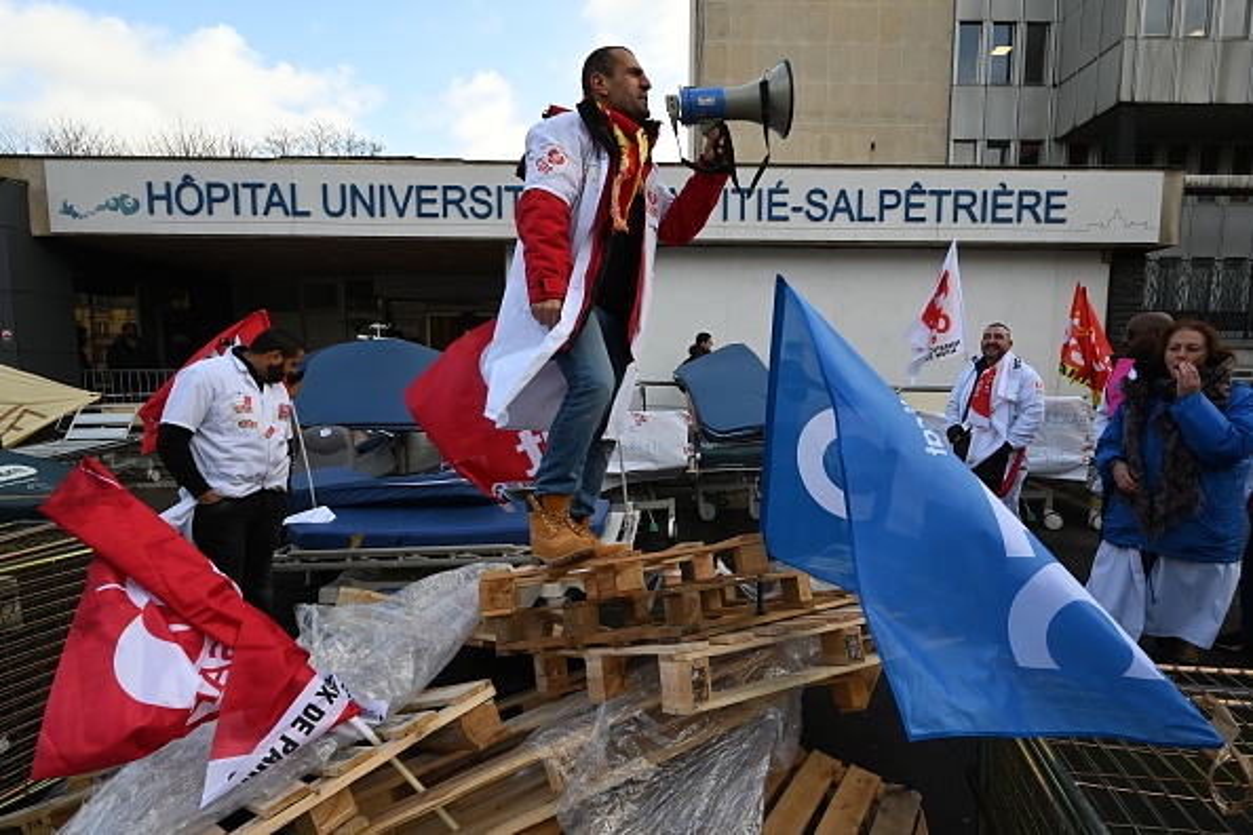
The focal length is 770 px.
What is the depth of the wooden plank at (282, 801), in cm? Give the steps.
Opposite edges: (256, 815), (309, 784)
Actual size ≈ 16.2 cm
Apparent size = √((309 − 256)² + (815 − 784)²) = 61 px
Depth = focal length × actual size ÷ apparent size = 770 × 16.2 ÷ 61 = 204.5 cm
